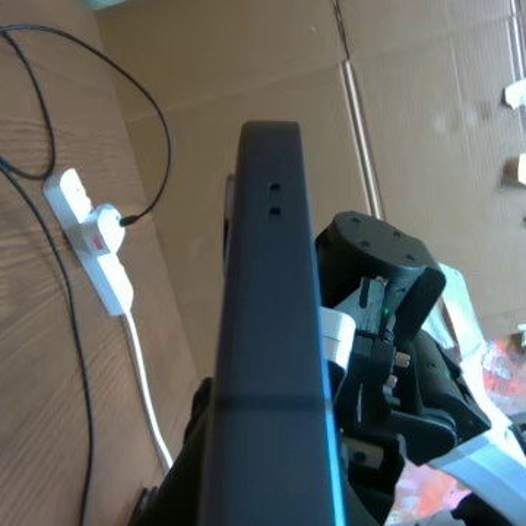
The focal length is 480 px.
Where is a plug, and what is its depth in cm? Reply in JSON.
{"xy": [94, 228], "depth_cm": 56.8}
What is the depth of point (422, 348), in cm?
31.2
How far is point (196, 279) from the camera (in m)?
0.993
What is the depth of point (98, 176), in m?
0.732
